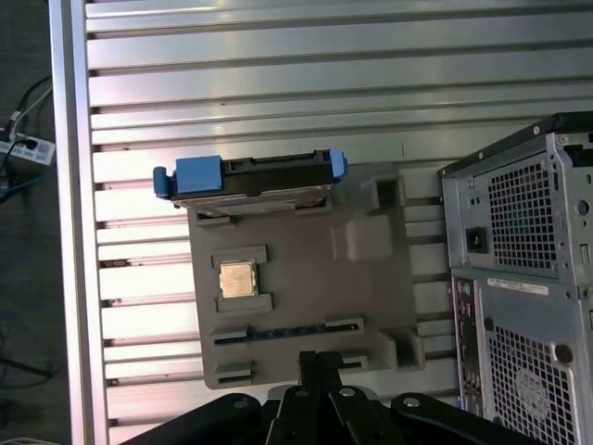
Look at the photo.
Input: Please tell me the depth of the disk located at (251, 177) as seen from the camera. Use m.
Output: 0.223
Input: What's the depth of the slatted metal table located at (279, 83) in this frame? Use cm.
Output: 38.4
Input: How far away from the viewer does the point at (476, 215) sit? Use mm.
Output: 340
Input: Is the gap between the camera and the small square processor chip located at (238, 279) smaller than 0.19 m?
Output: No.
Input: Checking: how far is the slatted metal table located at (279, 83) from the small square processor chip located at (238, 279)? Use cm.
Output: 20.6
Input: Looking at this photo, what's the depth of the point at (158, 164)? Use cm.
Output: 37.8
